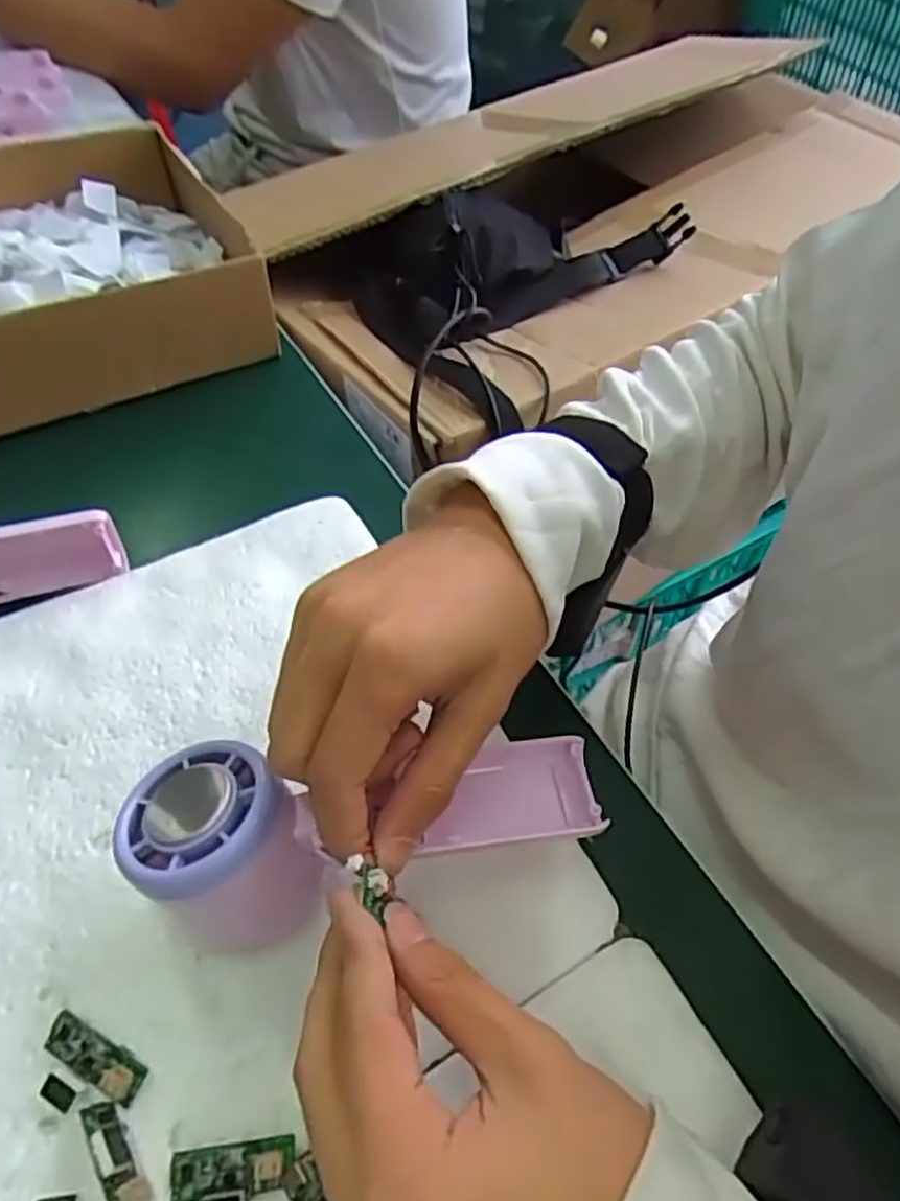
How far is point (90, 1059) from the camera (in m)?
0.26
